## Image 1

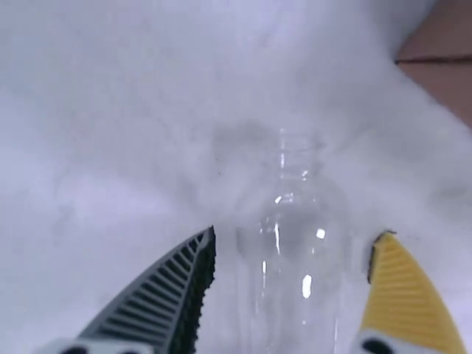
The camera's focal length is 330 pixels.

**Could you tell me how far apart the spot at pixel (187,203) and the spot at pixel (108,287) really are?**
Approx. 5.3 centimeters.

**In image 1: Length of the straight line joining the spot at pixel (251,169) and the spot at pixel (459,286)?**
Approx. 12.2 centimeters.

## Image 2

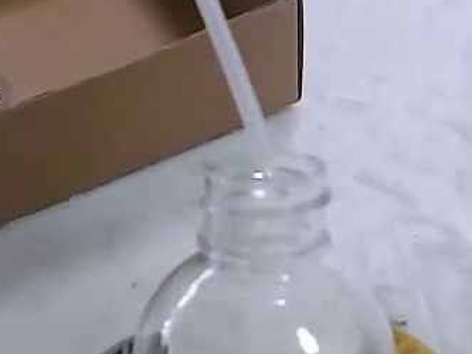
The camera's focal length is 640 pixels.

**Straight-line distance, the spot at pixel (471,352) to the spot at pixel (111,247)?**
Approx. 12.9 centimeters.

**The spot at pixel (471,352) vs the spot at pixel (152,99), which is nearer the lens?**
The spot at pixel (471,352).

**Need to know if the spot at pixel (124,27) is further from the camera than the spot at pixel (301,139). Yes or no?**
Yes.

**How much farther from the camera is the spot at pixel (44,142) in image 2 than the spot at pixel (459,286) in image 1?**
6.7 centimeters.

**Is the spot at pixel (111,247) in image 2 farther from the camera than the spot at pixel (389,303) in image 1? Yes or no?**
Yes.

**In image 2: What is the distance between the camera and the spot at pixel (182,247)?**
Approx. 23.4 centimeters.

